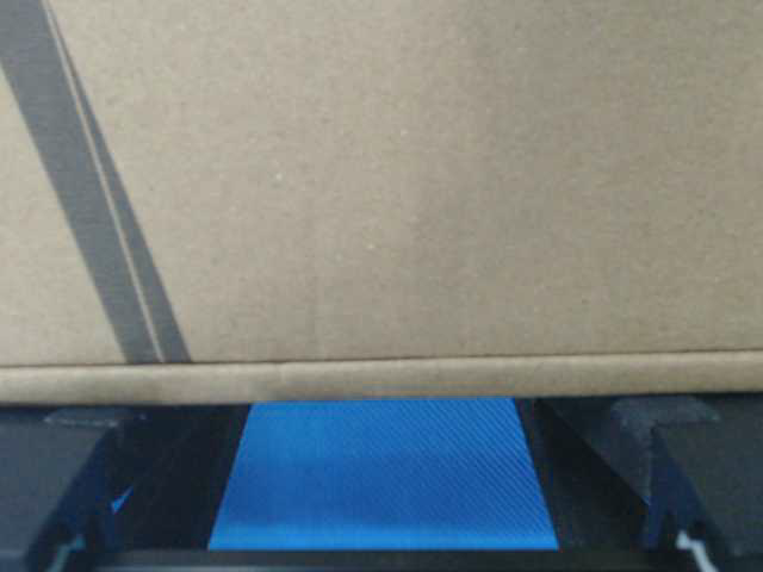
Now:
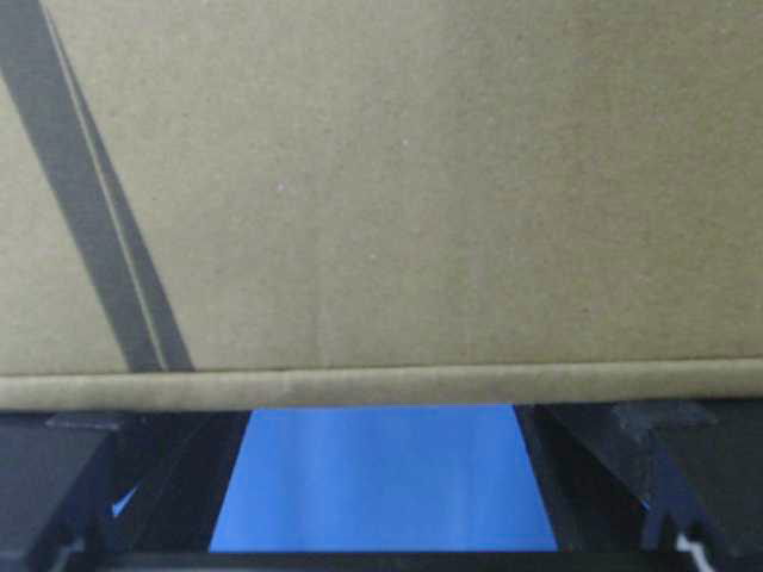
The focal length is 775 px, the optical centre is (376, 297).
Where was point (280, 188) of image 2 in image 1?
moved
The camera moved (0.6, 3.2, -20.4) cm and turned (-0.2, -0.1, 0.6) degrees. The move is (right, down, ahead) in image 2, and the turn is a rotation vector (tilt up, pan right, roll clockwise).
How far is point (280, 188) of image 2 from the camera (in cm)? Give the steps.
In image 1: it moved, so can't triangulate
Estimated depth ≈ 8.2 cm
